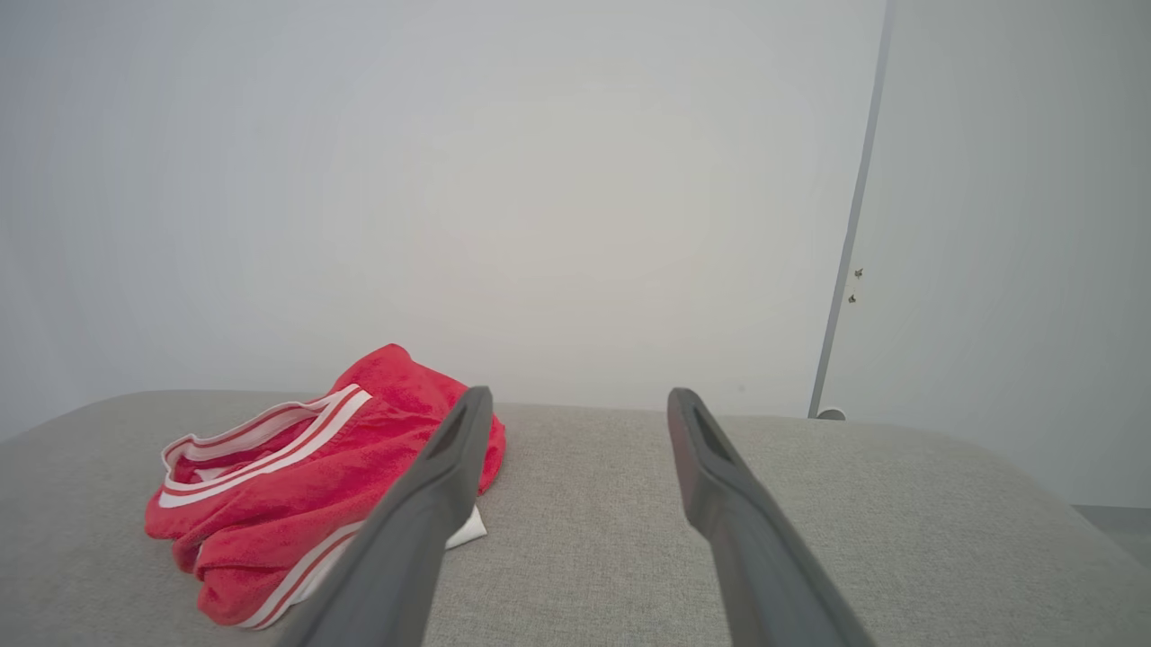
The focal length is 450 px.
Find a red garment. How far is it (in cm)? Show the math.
Location: (273, 488)
Opposite edges: (196, 575), (363, 358)
Size in the image = sqrt((363 - 196)^2 + (575 - 358)^2) = 274 px
Real size: about 16.3 cm
Distance = focal length * real size / size in the image = 450 * 16.3 / 274 = 26.8 cm
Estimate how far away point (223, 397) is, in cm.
53.8
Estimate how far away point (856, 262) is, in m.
0.594
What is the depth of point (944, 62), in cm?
49.8
